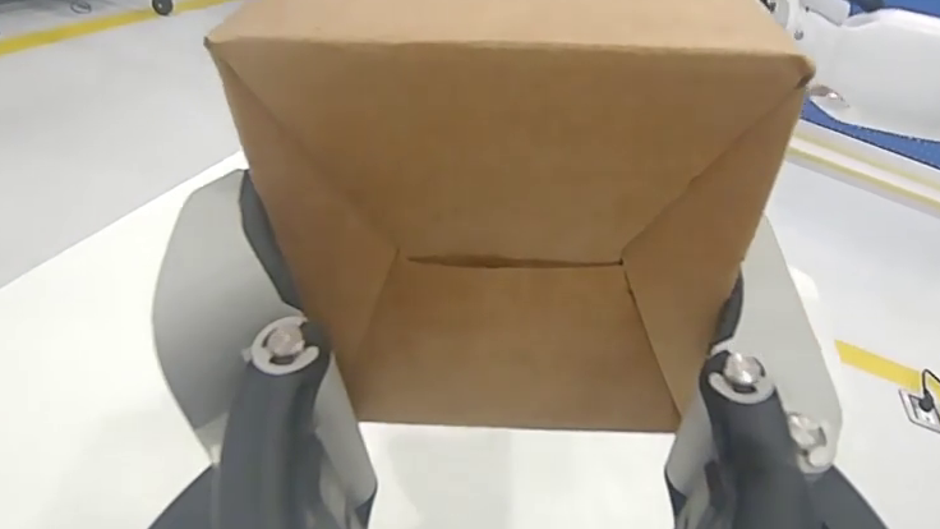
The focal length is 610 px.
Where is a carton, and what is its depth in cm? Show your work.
Location: (512, 170)
Edges: (248, 160), (771, 185)
Apparent span = √((771 - 248)² + (185 - 160)²) = 524 px
True span ≈ 8.2 cm
Distance = focal length × true span / apparent span = 610 × 8.2 / 524 = 9.5 cm
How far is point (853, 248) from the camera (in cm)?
229.2
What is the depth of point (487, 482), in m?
0.35
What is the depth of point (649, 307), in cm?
11.1
